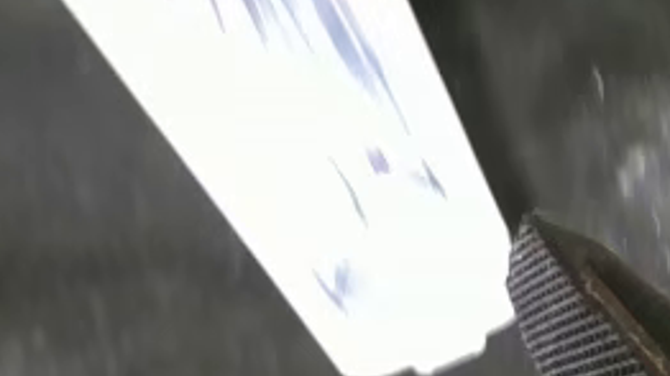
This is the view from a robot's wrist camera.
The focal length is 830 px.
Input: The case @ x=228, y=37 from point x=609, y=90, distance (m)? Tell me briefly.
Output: Just about 0.066 m.
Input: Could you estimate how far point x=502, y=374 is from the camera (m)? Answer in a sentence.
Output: That's 0.190 m.
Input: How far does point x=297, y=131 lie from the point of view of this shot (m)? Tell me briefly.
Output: Roughly 0.125 m from the viewpoint.
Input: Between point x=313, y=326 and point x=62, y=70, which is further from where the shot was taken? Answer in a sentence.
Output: Point x=313, y=326 sits farther back.
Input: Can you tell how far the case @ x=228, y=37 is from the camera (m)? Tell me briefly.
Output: Around 0.113 m.
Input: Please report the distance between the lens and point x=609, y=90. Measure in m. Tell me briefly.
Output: Close to 0.147 m.
